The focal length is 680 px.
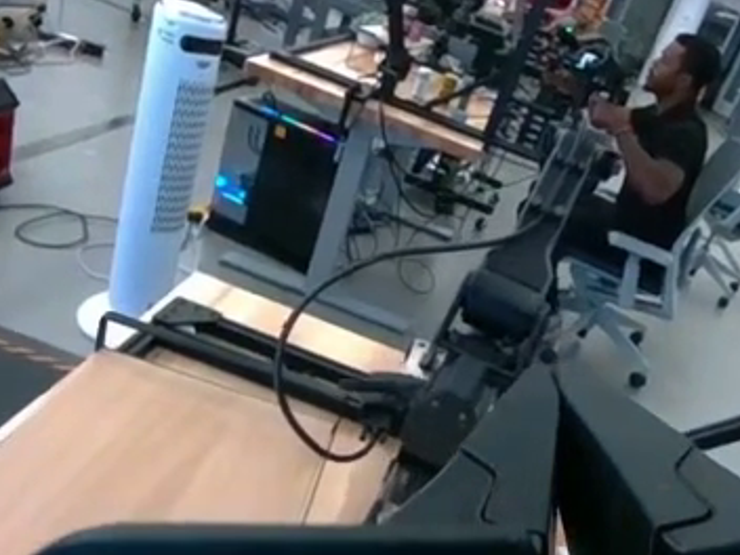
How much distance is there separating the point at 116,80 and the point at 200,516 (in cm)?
370.2

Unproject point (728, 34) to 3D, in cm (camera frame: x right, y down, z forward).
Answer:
(243.3, -166.8, 428.4)

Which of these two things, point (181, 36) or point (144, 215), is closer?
point (181, 36)

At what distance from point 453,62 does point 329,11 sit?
159.6 cm

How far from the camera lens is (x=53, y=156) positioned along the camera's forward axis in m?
2.880

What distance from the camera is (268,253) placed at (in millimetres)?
2642

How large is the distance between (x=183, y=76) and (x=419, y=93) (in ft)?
2.622

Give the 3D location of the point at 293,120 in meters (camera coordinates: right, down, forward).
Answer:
(-0.255, -0.544, 2.443)

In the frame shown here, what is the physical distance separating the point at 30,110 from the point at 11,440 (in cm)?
304.3

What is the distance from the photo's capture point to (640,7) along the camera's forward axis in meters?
4.442

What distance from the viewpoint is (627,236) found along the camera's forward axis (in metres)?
2.081

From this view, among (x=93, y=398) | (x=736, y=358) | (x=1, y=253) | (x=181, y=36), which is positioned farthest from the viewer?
(x=736, y=358)

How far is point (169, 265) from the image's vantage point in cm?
204.1

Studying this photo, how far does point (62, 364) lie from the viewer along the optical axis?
6.195 feet

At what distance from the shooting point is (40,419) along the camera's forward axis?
526 millimetres

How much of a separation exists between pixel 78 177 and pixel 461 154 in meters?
1.541

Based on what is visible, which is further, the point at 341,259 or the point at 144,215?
the point at 341,259

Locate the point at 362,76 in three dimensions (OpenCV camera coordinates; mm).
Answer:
(-17, -662, 2277)

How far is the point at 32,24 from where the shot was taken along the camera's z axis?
3.735 m

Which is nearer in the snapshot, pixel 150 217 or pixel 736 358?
pixel 150 217

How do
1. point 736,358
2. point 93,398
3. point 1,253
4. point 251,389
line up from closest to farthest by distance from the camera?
point 93,398
point 251,389
point 1,253
point 736,358

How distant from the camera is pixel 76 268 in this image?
2.270m

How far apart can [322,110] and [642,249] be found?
1102 mm
